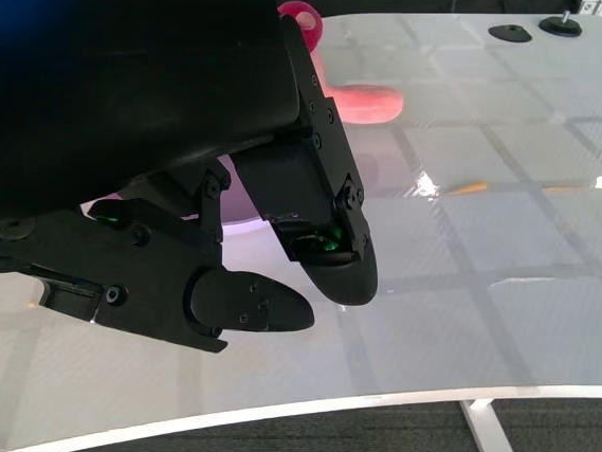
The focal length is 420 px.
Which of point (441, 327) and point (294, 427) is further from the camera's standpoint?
point (294, 427)

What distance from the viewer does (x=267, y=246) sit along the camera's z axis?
28.2 cm

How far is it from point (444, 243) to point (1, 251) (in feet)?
0.88

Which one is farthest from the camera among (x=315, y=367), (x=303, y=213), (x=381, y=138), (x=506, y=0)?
(x=506, y=0)

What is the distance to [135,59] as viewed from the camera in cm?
6.4

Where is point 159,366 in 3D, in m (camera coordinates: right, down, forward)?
(-0.075, 0.074, 0.220)

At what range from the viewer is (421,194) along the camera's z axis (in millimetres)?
333

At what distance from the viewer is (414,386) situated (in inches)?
8.62

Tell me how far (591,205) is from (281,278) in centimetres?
26.2

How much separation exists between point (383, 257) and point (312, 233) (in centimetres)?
15.7

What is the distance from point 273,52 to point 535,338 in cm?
24.0

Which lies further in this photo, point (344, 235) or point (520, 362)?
point (520, 362)

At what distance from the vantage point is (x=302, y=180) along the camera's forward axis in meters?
0.12

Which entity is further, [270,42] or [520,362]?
[520,362]

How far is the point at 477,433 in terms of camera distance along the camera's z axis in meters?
0.86

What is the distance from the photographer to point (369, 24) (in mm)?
589

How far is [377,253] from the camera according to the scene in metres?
0.28

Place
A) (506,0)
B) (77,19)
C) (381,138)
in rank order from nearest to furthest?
(77,19) → (381,138) → (506,0)

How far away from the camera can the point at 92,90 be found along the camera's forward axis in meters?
0.06

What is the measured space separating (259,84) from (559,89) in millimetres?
523

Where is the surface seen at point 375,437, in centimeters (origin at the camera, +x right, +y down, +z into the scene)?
(15.7, 45.0, 87.6)

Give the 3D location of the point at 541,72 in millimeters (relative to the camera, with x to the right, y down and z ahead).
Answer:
(296, -189, 512)

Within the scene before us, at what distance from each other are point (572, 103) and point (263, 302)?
1.577 ft
